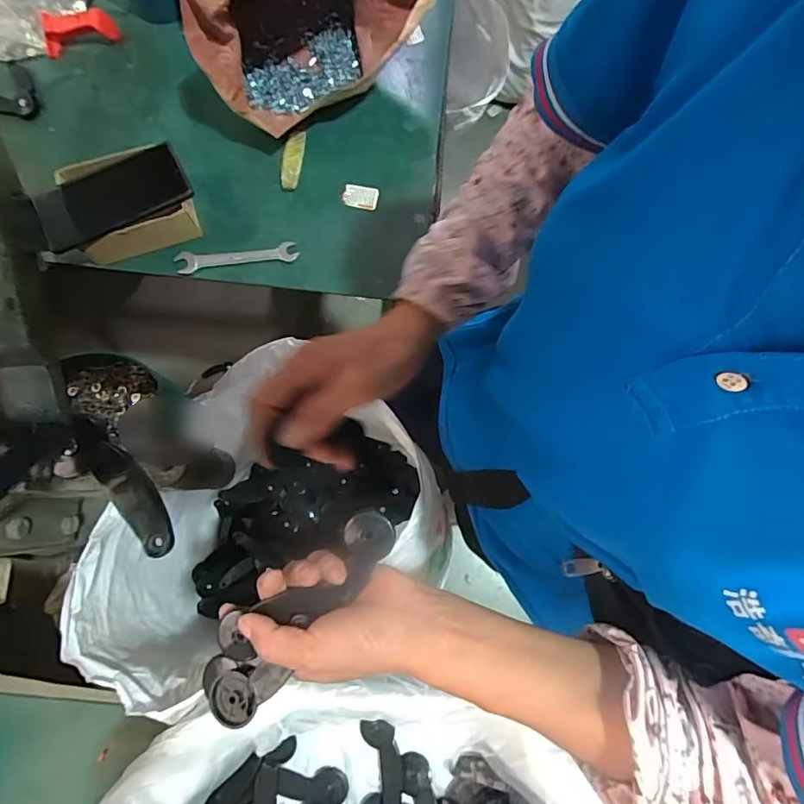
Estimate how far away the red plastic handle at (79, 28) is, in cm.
57.6
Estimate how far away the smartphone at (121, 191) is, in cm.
50.2
